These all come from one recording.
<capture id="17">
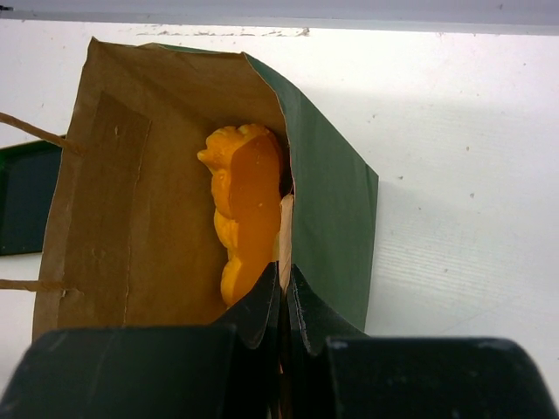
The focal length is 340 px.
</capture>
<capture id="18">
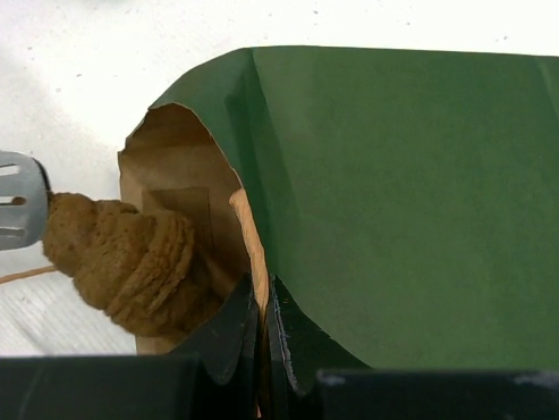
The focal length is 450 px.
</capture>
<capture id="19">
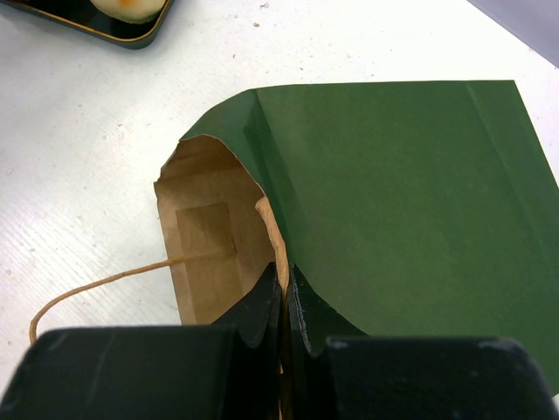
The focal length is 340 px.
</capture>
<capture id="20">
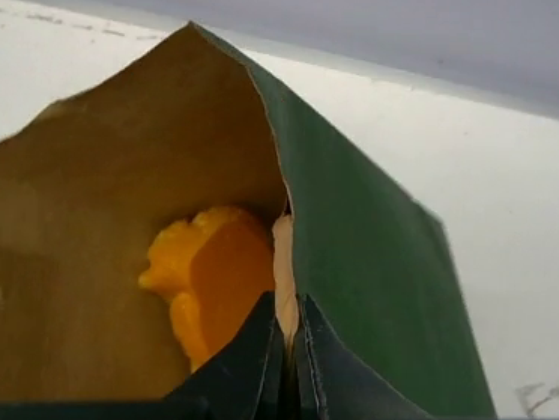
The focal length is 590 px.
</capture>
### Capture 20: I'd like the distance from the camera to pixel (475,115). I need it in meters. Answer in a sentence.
Pixel (475,115) is at a depth of 0.546m.

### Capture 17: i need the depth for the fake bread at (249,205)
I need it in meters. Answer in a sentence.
The scene depth at the fake bread at (249,205) is 0.269m.

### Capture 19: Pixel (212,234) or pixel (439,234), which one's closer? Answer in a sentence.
Of pixel (439,234) and pixel (212,234), the shallower in depth is pixel (439,234).

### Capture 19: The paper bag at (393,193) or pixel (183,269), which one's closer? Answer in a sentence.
Comparing pixel (183,269) with the paper bag at (393,193), the nearer to the camera is the paper bag at (393,193).

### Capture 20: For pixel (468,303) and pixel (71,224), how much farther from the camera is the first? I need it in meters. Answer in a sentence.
With pixel (71,224) set to zero depth, pixel (468,303) sits at 0.242m.

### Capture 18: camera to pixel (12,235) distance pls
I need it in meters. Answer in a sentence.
The image puts pixel (12,235) at a depth of 0.189m.

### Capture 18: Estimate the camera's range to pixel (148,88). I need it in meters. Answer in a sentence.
In camera coordinates, pixel (148,88) has a depth of 0.339m.

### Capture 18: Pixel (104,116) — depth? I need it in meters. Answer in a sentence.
The image puts pixel (104,116) at a depth of 0.330m.

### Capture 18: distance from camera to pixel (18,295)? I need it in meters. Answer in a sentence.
The image puts pixel (18,295) at a depth of 0.297m.

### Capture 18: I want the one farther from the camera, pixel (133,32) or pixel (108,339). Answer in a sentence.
Of the two, pixel (133,32) and pixel (108,339), the farther is pixel (133,32).

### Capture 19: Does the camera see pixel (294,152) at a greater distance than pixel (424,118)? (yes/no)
no

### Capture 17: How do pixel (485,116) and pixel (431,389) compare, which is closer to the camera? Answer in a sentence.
In the depth comparison of pixel (485,116) and pixel (431,389), the closer one is pixel (431,389).

